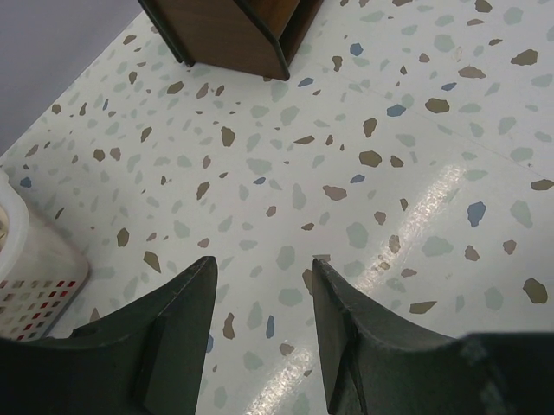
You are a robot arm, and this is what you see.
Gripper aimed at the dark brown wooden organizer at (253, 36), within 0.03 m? yes
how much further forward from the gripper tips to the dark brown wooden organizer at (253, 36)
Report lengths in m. around 0.226 m
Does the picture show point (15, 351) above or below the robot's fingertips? below
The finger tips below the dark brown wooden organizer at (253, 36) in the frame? yes
